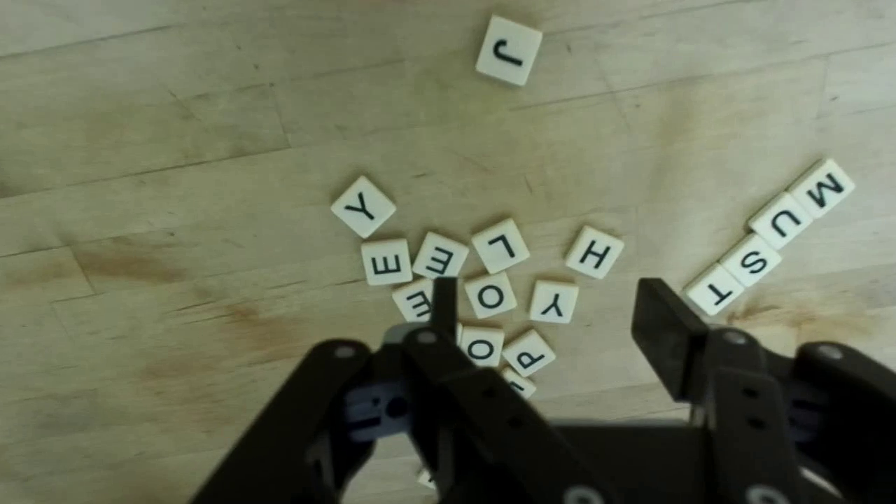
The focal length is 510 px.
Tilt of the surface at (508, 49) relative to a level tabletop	2°
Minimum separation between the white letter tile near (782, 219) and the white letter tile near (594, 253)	52 millimeters
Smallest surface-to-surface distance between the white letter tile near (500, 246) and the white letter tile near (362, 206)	34 millimeters
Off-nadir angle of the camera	25°
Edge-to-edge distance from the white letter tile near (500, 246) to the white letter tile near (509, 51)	52 millimeters
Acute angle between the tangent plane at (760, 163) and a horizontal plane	0°
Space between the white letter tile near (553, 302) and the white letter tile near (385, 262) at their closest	54 millimeters
